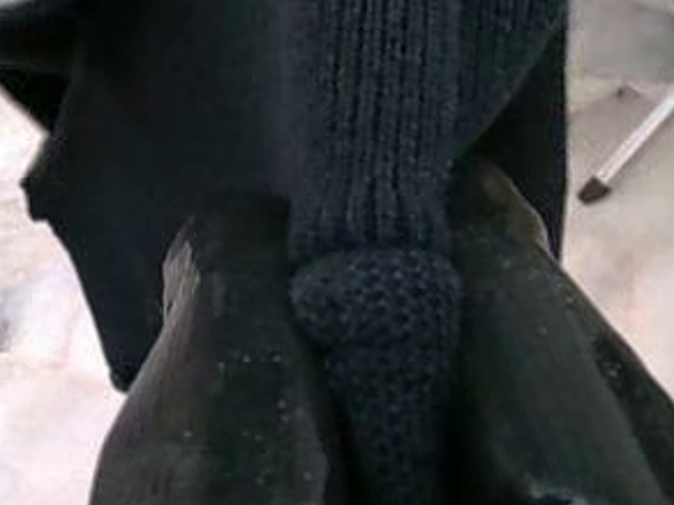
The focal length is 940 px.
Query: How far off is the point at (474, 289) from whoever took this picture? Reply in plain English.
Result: It's roughly 6.7 cm from the lens.
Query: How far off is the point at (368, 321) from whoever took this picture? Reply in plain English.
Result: It's roughly 6.2 cm from the lens.
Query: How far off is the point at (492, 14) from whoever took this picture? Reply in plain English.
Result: It's roughly 7.8 cm from the lens.
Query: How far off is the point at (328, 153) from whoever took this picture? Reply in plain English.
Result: It's roughly 6.9 cm from the lens.
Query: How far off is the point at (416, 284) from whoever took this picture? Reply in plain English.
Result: It's roughly 6.3 cm from the lens.
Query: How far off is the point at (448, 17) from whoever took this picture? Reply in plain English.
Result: It's roughly 7.0 cm from the lens.
